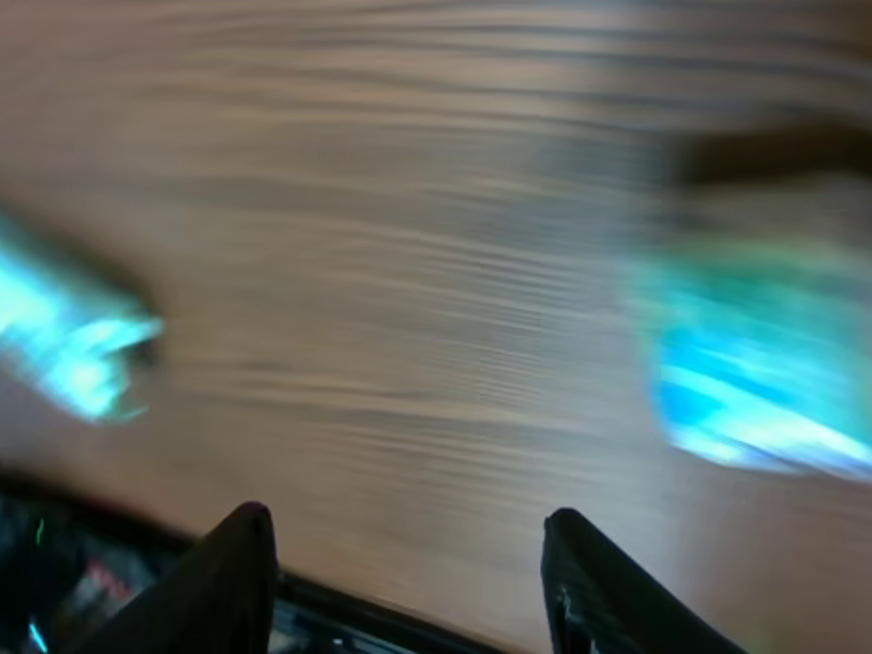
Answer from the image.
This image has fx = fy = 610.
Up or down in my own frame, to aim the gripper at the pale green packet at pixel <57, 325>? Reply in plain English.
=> In the gripper's frame, the vertical direction toward the pale green packet at pixel <57, 325> is down.
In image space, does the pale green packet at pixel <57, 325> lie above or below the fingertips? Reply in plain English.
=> The pale green packet at pixel <57, 325> appears above the fingertips in the photo.
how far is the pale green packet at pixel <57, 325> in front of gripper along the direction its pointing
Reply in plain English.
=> Along the gripper's pointing direction, the pale green packet at pixel <57, 325> lies ahead of the fingertips by 18.3 centimetres.
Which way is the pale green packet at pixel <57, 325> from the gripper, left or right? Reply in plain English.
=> For alignment with the pale green packet at pixel <57, 325>, the direction of travel is left.
